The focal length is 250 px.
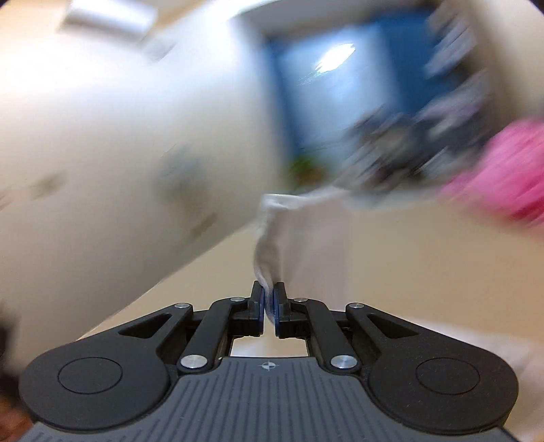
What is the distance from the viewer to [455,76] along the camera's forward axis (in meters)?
1.68

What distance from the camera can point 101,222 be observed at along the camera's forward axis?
56.43 inches

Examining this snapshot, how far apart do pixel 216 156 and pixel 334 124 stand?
123.5 cm

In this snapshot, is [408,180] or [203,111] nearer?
[408,180]

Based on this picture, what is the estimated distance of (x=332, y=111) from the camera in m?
2.37

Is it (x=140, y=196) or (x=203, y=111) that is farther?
(x=203, y=111)

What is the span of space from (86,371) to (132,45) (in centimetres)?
256.5

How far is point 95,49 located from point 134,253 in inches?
66.42

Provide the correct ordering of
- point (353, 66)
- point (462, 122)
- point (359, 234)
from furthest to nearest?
point (353, 66) > point (462, 122) > point (359, 234)

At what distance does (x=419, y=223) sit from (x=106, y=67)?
7.545 feet

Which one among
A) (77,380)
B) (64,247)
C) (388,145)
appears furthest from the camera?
(388,145)

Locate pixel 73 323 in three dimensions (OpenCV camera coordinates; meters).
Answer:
(-1.215, 0.586, 1.137)

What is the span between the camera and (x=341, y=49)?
2126mm

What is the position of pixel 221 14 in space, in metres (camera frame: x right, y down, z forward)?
(-0.501, -2.187, 1.883)

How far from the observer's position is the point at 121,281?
1520 mm

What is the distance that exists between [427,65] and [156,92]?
2.60 meters

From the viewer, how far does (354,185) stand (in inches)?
72.41

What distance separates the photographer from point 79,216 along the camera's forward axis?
50.56 inches

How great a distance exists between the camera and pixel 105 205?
1472mm

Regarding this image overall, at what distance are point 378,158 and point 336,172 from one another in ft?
1.60

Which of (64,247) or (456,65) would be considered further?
(456,65)

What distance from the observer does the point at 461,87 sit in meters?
1.66

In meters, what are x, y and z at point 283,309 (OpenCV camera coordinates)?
(0.005, 0.033, 0.101)
